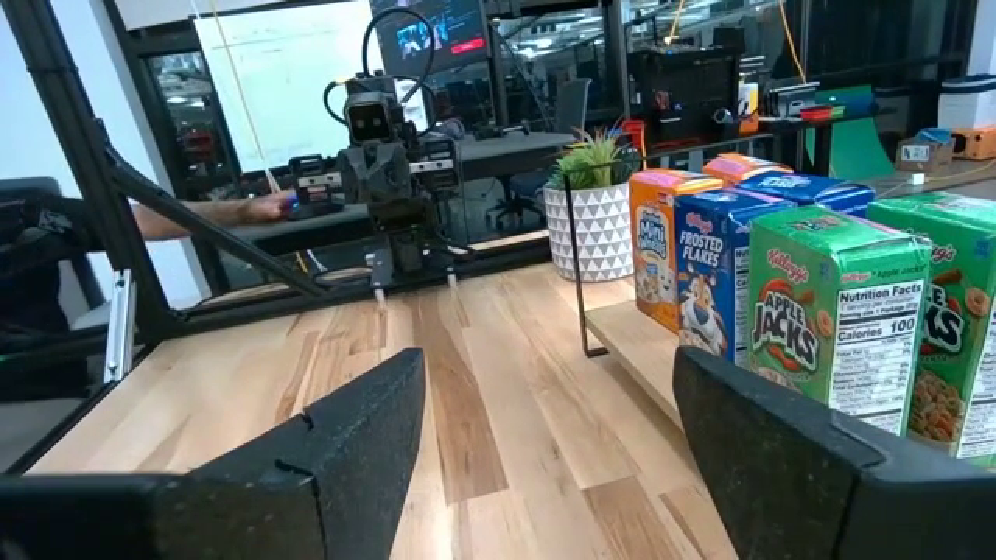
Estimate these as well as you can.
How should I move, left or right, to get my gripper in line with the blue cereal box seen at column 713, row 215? right
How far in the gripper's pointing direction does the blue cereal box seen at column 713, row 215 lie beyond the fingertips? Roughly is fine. 20 cm
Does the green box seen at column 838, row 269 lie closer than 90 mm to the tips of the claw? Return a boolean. false
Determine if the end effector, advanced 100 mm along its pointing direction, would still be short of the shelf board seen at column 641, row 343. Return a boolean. true
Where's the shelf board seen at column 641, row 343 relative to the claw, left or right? right
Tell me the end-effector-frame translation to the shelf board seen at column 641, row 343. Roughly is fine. right by 10 cm, down by 14 cm and forward by 28 cm
